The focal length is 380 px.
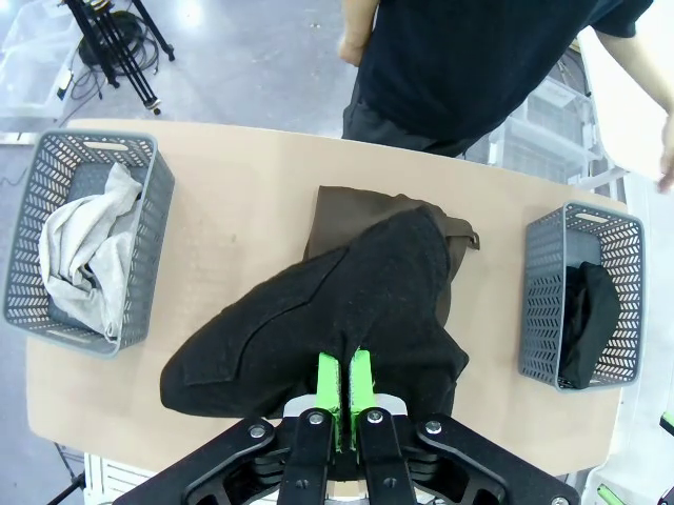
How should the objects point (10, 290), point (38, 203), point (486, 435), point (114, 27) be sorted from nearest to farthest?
point (10, 290) → point (38, 203) → point (486, 435) → point (114, 27)

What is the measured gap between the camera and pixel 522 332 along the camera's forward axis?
0.605 metres

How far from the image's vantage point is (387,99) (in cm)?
66.7

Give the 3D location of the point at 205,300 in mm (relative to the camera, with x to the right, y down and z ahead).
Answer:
(-201, 70, 561)

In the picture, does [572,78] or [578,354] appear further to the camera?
[572,78]

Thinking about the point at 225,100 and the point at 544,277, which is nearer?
the point at 544,277

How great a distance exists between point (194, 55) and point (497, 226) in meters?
1.583

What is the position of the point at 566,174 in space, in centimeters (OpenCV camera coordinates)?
(113.7, -40.1, 161.6)

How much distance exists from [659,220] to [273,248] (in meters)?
1.921

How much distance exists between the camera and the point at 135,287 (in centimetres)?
46.7

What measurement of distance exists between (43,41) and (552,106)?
109.90 inches

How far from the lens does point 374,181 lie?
61.5cm

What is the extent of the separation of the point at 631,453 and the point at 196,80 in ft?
8.941

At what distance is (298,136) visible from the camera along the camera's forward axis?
0.612m

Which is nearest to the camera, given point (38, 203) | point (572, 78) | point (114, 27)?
point (38, 203)

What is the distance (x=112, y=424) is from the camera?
51.6 cm

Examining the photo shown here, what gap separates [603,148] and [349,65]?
122.8cm

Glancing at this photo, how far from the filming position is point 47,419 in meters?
0.499

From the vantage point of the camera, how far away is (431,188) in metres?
0.626

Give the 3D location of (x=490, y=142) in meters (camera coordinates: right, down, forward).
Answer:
(0.716, -0.524, 1.619)

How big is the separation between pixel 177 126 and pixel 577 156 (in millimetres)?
1753

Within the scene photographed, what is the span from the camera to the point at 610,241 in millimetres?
626
